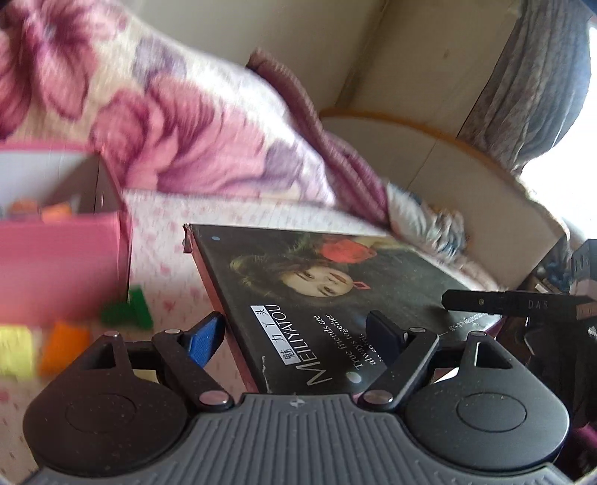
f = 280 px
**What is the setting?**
It is a bed with patterned bedding, near a curtained window.

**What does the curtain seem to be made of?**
Grey fabric

**Find the distance between the spot at 379,88 and the camera. [cm] No need to be exact. Number only.**
139

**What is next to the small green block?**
The green block is next to an open pink box.

**i need the depth for the spot at 142,36
[cm] No need to be exact. Number only.**
39

**Can you tell how much farther the camera is from the spot at 348,27 than from the spot at 329,145 (cm)? No need to be exact. Number only.**
48

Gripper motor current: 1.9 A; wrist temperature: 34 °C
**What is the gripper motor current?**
The gripper motor current is 1.9 A.

**depth check: the spot at 155,145 vs the headboard at 448,157, which is farther**
headboard at 448,157

